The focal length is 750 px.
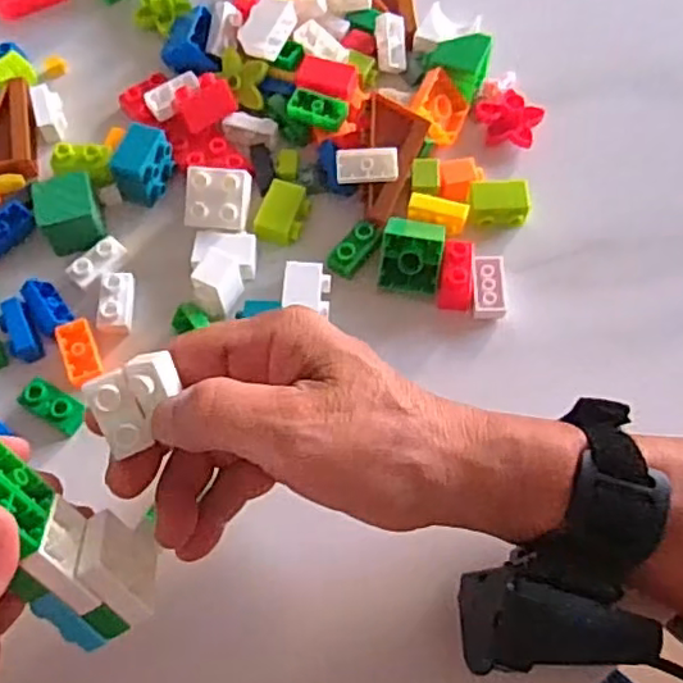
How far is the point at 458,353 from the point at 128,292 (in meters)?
0.176

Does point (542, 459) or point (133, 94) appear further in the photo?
point (133, 94)

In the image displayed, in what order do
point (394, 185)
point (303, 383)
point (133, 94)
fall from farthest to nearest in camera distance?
point (133, 94)
point (394, 185)
point (303, 383)

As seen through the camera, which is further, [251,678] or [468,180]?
[468,180]

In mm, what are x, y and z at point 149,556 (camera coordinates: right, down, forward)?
(-75, 85, 295)

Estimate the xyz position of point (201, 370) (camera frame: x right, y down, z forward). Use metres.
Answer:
(-0.053, 0.011, 0.285)

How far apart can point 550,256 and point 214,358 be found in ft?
0.704

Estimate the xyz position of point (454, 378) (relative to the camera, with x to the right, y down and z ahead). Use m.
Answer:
(0.059, 0.019, 0.391)

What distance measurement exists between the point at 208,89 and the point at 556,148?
0.205 meters

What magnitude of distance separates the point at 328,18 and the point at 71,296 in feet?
0.751

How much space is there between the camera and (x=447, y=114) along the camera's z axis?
1.451 ft

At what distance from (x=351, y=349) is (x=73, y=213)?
0.641 feet

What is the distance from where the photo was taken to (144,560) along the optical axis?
291mm

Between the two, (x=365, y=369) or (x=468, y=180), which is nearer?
(x=365, y=369)

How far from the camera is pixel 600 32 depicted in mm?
477

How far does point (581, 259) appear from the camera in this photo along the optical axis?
414 mm

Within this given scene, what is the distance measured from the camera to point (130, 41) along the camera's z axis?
49.4 cm

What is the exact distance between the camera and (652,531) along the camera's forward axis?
0.909 feet

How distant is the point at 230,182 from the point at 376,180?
0.255 ft

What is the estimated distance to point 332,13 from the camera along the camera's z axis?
46.7cm

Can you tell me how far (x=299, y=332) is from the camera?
274 millimetres

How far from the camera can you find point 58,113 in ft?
1.460

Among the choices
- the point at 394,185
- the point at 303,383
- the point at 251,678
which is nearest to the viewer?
the point at 303,383
